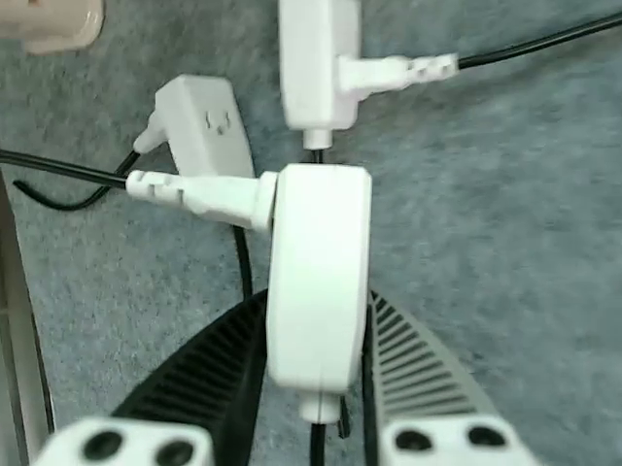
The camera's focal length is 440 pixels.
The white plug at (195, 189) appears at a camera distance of 0.13 meters.
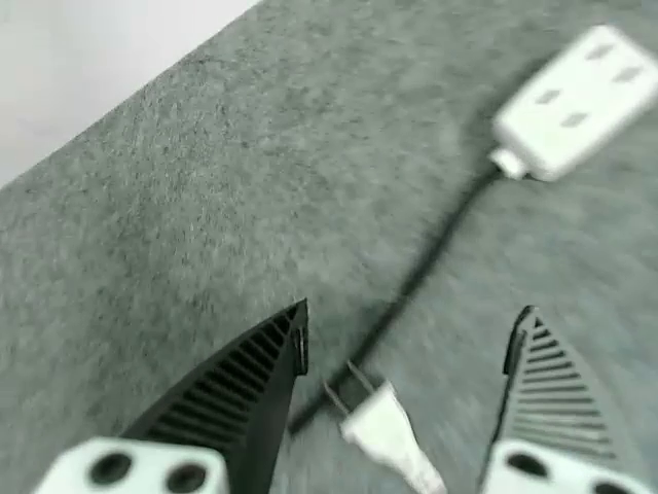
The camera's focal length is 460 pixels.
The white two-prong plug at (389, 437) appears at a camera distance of 0.16 meters.
